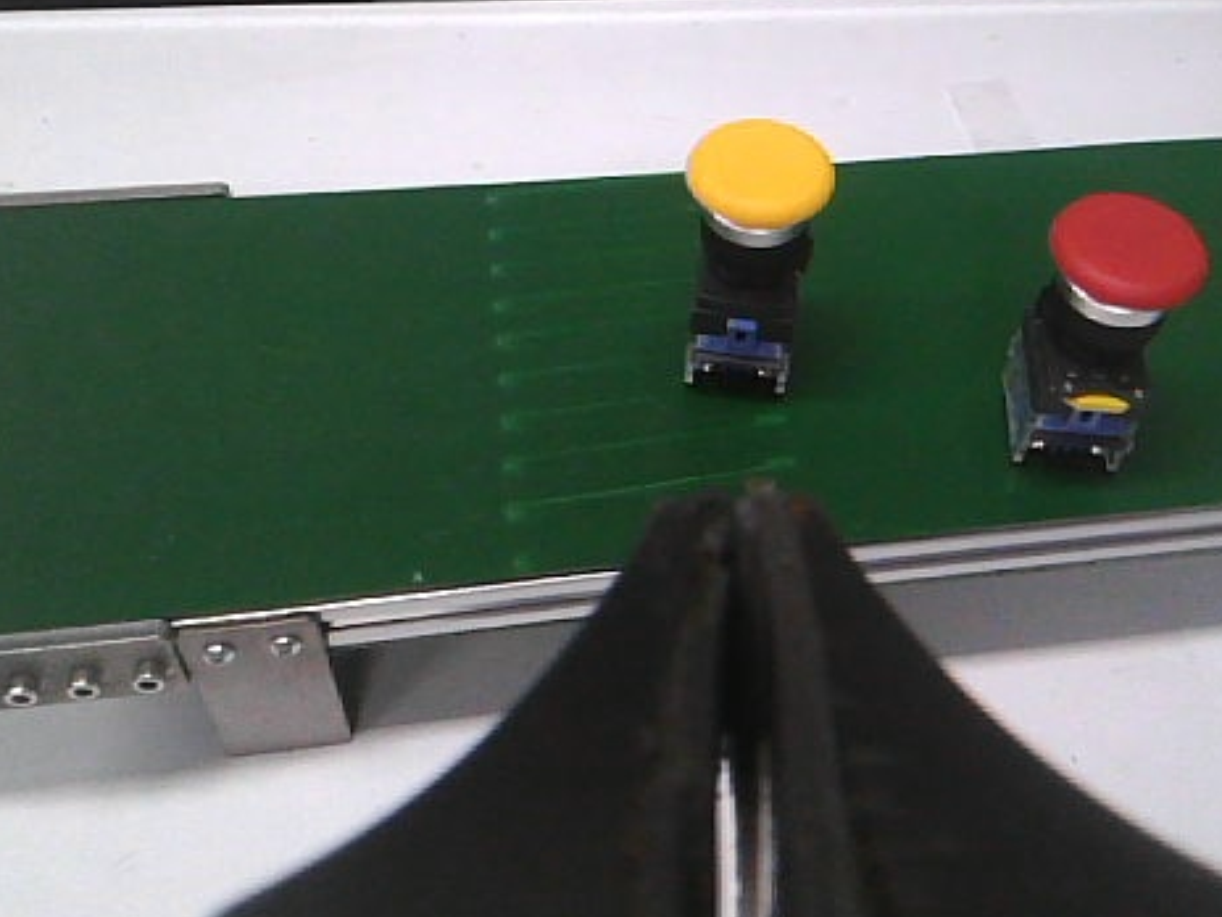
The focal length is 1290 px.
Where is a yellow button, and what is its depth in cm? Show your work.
Position in the image: (762, 172)
Opposite edges: (688, 173), (833, 173)
Apparent size = 833 - 688 = 145 px
Real size: about 3.7 cm
Distance = focal length * real size / apparent size = 1290 * 3.7 / 145 = 32.9 cm
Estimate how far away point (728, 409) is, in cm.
36.5
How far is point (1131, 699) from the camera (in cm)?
38.9
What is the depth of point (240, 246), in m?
0.395
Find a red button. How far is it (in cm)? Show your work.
Position in the image: (1125, 246)
Opposite edges: (1054, 251), (1207, 251)
Apparent size = 1207 - 1054 = 153 px
Real size: about 3.6 cm
Distance = focal length * real size / apparent size = 1290 * 3.6 / 153 = 30.4 cm
